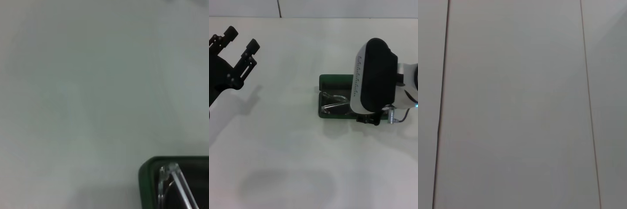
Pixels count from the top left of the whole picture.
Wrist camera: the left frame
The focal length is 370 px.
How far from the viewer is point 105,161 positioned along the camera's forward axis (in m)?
0.235

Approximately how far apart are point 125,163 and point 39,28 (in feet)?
0.365

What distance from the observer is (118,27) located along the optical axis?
28.5 cm

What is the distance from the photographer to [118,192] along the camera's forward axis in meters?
0.229

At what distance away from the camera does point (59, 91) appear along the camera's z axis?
0.246 m

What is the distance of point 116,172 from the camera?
0.234 m

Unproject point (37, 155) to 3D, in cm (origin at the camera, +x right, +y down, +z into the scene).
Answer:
(-4.0, 3.1, 22.3)

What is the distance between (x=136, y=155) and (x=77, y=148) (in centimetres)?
3.9

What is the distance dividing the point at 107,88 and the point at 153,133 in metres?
0.045

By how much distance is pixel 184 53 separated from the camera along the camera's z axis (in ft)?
0.967

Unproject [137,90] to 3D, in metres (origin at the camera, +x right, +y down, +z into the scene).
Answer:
(0.024, -0.010, 0.266)

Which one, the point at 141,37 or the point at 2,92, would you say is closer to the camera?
the point at 2,92

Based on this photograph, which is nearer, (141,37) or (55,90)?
(55,90)

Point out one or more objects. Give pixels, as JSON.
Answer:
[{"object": "open green glasses case", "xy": [153, 202]}]

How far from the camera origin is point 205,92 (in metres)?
0.285

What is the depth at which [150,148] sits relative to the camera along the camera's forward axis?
0.249m

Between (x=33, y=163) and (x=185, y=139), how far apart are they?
4.24 inches
